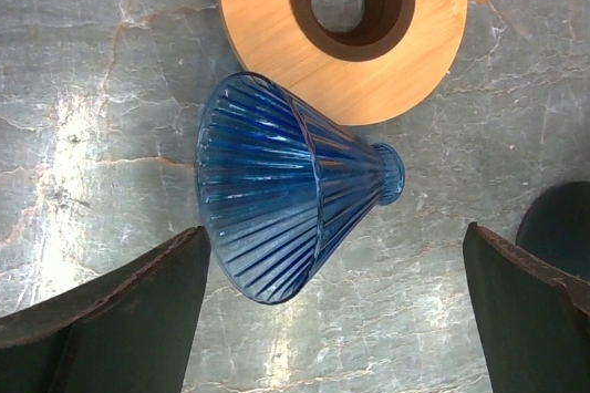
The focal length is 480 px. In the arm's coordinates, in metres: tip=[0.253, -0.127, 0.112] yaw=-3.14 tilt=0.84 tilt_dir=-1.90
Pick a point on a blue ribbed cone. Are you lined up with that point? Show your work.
Blue ribbed cone: at (293, 178)
Where the gripper would land if lowered vertically: (314, 224)
Offset right in the picture ≈ -0.004 m
Offset up in the picture ≈ 0.016 m
Picture right, in the arm's axes = (cos(yaw), sin(yaw)) = (cos(-3.14), sin(-3.14)) = (-1.000, -0.002)
Picture up, in the arm's axes = (-sin(yaw), cos(yaw)) = (0.002, -1.000)
Move = offset right × picture right + offset up × picture up = -0.004 × (-1.000, -0.002) + 0.016 × (0.002, -1.000) = (0.004, -0.016) m
Target = tip + move = (0.253, -0.127) + (0.004, -0.016) = (0.257, -0.143) m
Length of the move = √(0.004² + (-0.016)²) = 0.016 m
Lined up (within 0.02 m)? 0.016 < 0.02, so yes
